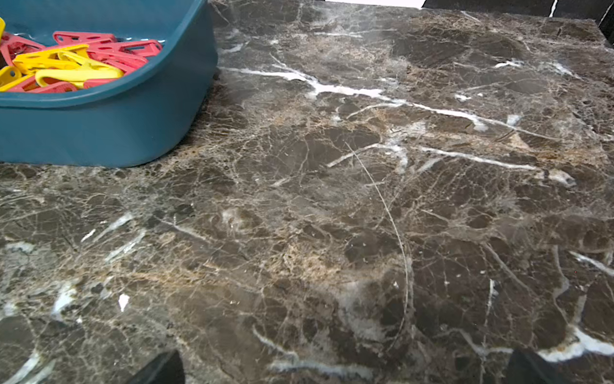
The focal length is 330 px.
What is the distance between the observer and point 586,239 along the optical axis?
0.598 ft

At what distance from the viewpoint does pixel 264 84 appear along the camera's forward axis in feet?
0.917

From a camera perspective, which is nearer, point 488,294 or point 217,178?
point 488,294

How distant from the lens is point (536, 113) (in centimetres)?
24.4

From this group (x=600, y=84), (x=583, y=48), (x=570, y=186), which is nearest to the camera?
(x=570, y=186)

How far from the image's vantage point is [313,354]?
161mm

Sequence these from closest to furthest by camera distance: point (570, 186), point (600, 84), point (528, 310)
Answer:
point (528, 310) < point (570, 186) < point (600, 84)

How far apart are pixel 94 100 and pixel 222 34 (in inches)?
6.95

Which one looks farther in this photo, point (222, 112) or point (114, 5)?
point (114, 5)

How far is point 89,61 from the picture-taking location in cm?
28.0

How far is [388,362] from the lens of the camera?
15.6 cm

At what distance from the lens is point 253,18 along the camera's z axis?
13.44 inches

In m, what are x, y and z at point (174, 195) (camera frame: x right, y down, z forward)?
(-0.084, 0.002, 0.220)

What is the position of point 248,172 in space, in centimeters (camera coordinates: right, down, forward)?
(-3.9, -1.3, 22.7)

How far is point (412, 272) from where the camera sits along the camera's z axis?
179 mm

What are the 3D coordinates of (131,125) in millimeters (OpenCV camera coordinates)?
(-101, -37, 202)

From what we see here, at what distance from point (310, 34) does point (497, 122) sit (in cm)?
19.2

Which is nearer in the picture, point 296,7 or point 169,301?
point 169,301

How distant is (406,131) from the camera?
0.790 ft

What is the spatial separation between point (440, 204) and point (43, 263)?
9.16 inches

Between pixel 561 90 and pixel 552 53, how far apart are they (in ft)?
0.184

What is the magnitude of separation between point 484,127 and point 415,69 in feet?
0.269

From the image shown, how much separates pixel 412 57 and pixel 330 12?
108mm
